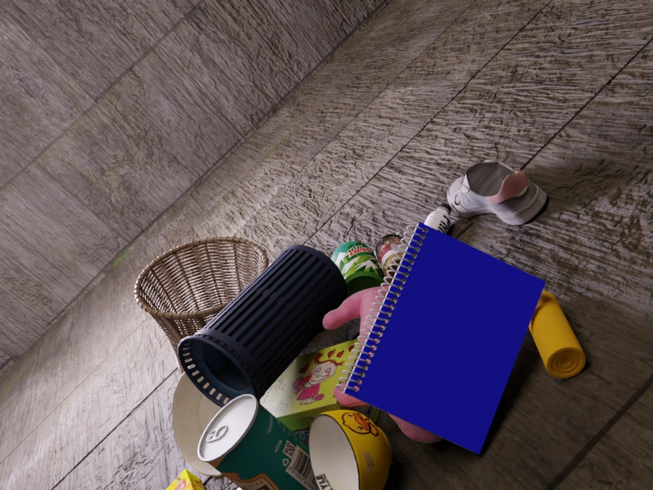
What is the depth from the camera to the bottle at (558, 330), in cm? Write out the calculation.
Opposite edges: (540, 297), (579, 373)
True size across the view ≈ 9.9 cm
Size in pixels = √((579 − 540)² + (373 − 297)²) = 85 px
Focal length ≈ 690 px
Depth = focal length × true size / size in pixels = 690 × 9.9 / 85 = 80.4 cm
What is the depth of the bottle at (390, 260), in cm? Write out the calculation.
Opposite edges: (403, 238), (384, 280)
True size across the view ≈ 7.6 cm
Size in pixels = √((403 − 384)² + (280 − 238)²) = 46 px
Depth = focal length × true size / size in pixels = 690 × 7.6 / 46 = 114.0 cm
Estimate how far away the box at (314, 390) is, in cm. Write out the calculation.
Opposite edges: (355, 338), (281, 421)
True size across the view ≈ 16.1 cm
Size in pixels = √((355 − 281)² + (421 − 338)²) = 111 px
Depth = focal length × true size / size in pixels = 690 × 16.1 / 111 = 100.1 cm
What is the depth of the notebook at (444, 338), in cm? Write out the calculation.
Opposite edges: (485, 253), (412, 424)
True size across the view ≈ 20.7 cm
Size in pixels = √((485 − 412)² + (424 − 253)²) = 186 px
Depth = focal length × true size / size in pixels = 690 × 20.7 / 186 = 76.8 cm
